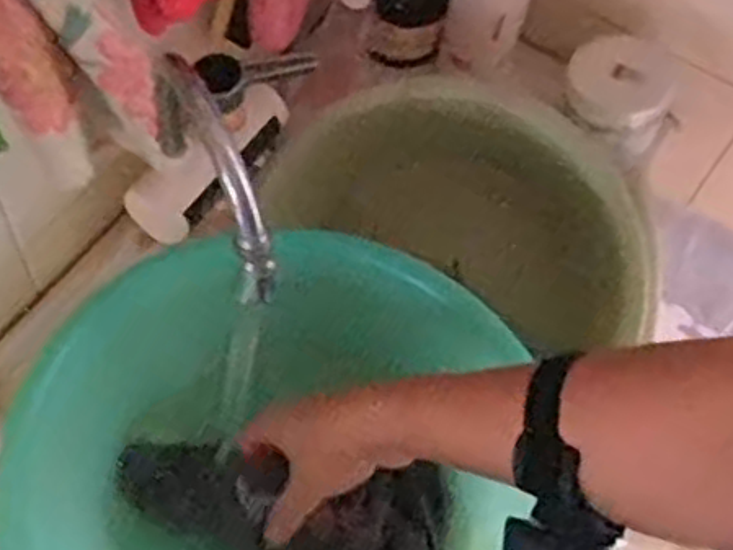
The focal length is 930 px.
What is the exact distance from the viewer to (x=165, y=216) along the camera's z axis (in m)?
0.721

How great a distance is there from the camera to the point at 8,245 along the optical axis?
2.303 ft

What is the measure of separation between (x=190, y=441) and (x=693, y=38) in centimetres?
53.1

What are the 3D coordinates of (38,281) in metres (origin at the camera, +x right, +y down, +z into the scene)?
(-0.268, 0.005, 0.726)

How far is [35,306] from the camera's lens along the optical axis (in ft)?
2.392

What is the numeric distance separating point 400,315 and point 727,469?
28.5 cm

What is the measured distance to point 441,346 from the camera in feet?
2.211

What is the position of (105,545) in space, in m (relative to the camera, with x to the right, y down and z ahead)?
(-0.184, 0.189, 0.636)

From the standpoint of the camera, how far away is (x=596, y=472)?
1.550 feet

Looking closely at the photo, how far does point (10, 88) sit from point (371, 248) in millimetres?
305

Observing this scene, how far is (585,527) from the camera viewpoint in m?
0.517

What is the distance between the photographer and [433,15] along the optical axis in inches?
33.53

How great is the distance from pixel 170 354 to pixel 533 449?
0.969ft

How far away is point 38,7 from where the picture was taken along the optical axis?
1.432ft

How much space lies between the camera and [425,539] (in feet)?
2.228

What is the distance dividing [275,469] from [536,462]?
0.630 ft

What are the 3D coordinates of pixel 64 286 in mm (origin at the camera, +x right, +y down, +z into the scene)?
(-250, 9, 737)

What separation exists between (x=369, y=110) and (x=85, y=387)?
32.5 centimetres
